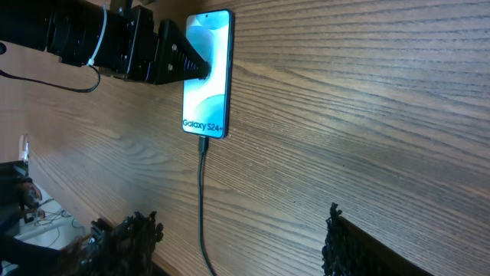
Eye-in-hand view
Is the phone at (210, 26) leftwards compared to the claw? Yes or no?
yes

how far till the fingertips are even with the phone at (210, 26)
around 26.6cm

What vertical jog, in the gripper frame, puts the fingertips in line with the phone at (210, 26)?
6.8cm up

